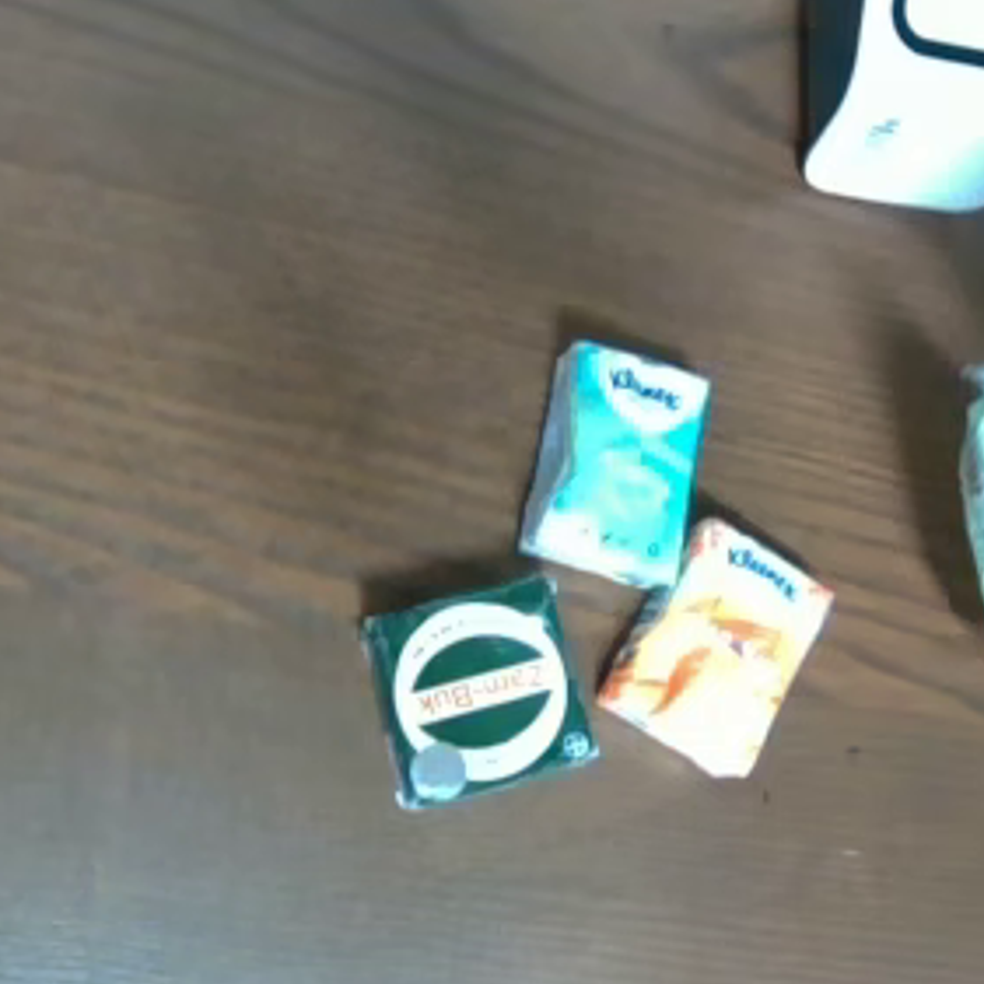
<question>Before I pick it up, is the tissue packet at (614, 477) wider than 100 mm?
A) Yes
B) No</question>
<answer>B</answer>
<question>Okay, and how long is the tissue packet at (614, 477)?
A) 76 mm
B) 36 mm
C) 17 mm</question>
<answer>A</answer>
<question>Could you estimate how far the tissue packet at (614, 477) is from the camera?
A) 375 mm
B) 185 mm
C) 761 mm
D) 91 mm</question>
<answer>A</answer>
